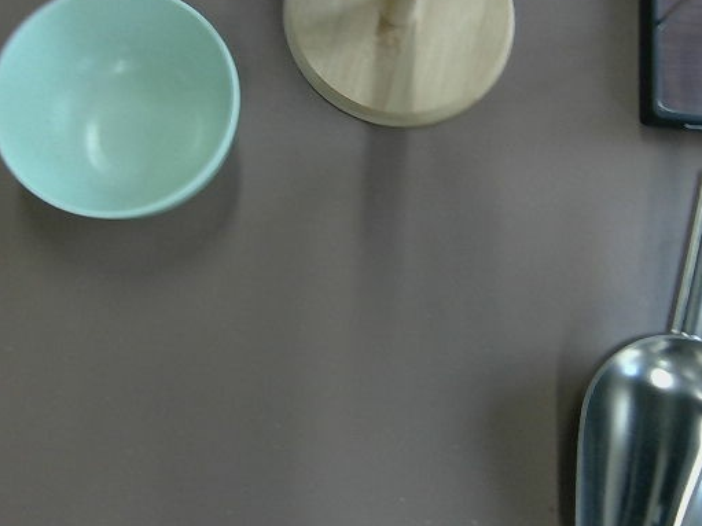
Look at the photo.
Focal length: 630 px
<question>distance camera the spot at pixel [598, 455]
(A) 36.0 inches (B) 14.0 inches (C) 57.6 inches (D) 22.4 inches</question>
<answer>B</answer>
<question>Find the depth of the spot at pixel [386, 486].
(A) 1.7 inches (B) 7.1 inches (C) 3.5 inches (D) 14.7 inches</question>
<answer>D</answer>
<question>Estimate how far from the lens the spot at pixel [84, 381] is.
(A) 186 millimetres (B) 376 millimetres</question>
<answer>B</answer>
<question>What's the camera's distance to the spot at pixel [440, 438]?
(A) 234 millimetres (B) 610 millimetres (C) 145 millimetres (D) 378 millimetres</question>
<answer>D</answer>
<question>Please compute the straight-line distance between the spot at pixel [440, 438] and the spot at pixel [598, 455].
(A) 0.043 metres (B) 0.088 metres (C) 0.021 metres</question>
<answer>B</answer>
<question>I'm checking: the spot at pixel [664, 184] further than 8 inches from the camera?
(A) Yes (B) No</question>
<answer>A</answer>
